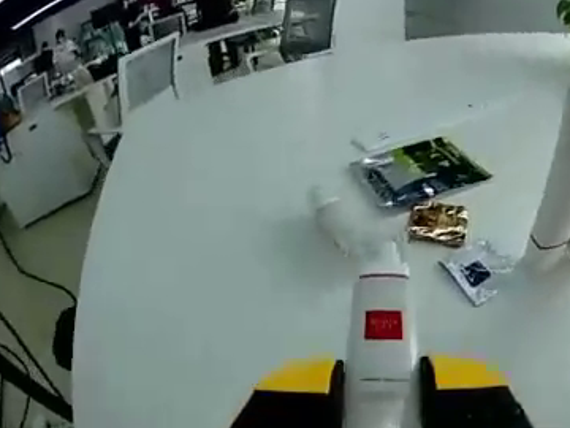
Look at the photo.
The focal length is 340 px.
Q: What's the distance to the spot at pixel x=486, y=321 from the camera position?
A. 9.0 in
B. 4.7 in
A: A
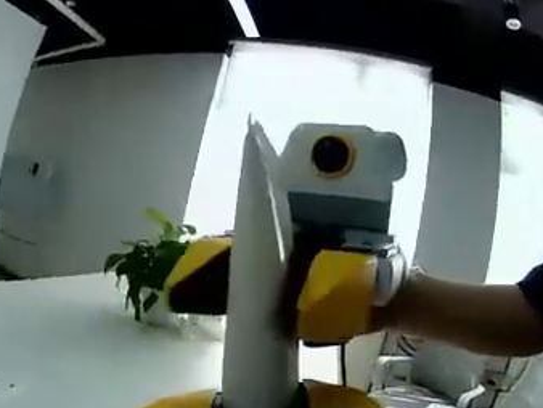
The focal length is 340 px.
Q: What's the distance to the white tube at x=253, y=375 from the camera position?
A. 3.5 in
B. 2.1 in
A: A
